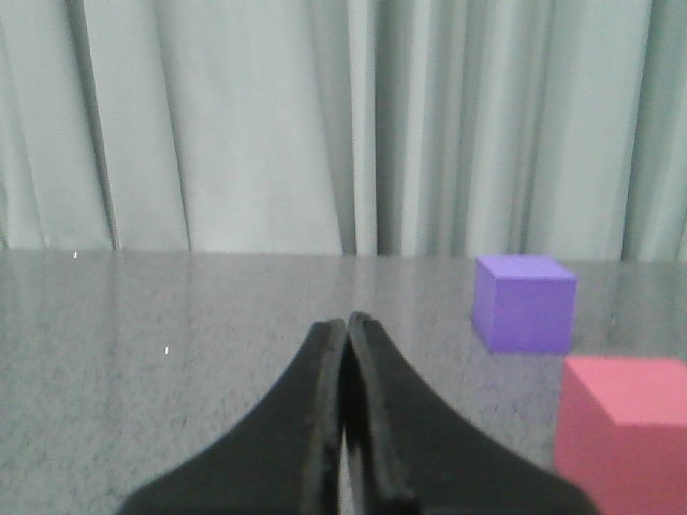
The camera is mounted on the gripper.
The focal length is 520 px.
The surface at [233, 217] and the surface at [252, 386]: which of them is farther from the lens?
surface at [233, 217]

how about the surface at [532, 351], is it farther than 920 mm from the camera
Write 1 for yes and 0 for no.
0

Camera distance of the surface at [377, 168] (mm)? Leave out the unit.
665

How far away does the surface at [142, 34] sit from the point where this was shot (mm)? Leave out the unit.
609

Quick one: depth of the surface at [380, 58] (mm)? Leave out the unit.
634

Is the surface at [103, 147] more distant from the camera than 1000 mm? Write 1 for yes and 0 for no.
0

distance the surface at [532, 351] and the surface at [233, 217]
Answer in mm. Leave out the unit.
406

